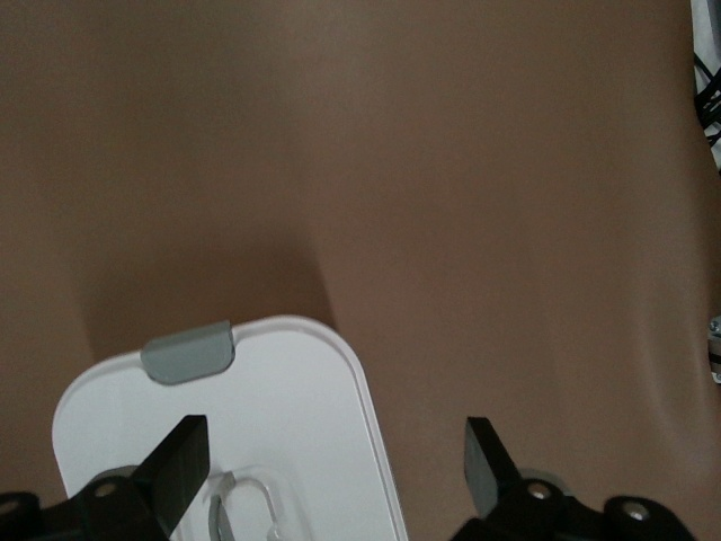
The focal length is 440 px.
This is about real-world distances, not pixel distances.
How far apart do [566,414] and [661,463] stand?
0.452 feet

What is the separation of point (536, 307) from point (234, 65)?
41.6cm

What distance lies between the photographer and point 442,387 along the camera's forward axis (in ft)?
1.605

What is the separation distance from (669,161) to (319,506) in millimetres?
512

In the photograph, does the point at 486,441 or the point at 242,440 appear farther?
the point at 242,440

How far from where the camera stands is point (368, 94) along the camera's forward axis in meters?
0.460

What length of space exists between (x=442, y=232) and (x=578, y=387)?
241mm

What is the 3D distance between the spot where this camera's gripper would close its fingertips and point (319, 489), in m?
0.197

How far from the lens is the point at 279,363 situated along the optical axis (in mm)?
319

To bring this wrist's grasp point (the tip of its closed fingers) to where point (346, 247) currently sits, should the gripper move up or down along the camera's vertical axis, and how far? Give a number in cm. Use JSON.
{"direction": "up", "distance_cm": 9.2}

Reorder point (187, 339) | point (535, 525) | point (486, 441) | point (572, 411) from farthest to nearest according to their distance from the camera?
point (572, 411), point (187, 339), point (486, 441), point (535, 525)

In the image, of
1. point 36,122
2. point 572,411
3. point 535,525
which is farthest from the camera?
point 572,411

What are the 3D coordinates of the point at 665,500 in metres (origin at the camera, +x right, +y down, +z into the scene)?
(0.362, 0.271, 0.520)

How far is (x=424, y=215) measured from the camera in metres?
0.473

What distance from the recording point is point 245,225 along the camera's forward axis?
461mm

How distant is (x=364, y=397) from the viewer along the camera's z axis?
33.1cm

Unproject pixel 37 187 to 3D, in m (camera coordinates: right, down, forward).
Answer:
(-0.334, -0.090, 0.443)

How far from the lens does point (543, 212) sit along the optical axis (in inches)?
19.01

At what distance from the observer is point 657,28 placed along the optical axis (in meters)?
0.477

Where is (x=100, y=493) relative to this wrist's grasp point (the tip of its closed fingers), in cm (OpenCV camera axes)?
(-5.2, -1.0, -6.1)

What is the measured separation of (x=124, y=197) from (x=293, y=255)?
7.23 inches

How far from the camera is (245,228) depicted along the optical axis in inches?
18.15

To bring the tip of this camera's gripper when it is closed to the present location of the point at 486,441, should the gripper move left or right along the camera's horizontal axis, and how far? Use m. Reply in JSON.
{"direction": "right", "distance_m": 0.047}

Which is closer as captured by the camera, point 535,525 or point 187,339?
point 535,525

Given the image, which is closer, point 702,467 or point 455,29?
point 455,29

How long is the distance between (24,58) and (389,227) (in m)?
0.403

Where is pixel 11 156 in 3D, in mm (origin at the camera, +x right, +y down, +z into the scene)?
(-357, -121, 439)
